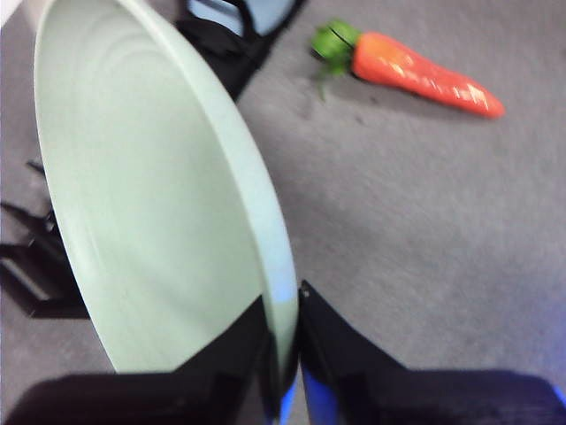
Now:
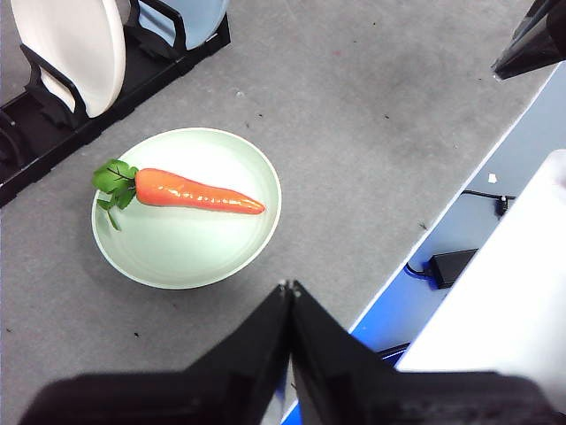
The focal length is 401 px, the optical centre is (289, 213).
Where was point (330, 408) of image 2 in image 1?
on the gripper
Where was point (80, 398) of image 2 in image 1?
on the gripper
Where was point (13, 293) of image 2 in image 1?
hidden
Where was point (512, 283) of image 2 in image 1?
out of view
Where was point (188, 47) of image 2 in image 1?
[260, 26]
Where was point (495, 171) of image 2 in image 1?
out of view
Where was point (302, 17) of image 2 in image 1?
out of view
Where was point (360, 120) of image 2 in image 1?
[527, 66]
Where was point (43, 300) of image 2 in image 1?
hidden
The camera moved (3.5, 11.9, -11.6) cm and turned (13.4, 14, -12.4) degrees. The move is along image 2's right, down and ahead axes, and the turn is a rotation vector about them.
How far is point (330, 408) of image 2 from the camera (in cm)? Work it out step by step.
In image 1: it moves with the camera, so can't triangulate
Estimated depth ~ 7.1 cm
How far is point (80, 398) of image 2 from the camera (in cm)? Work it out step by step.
In image 1: it moves with the camera, so can't triangulate
Estimated depth ~ 5.3 cm
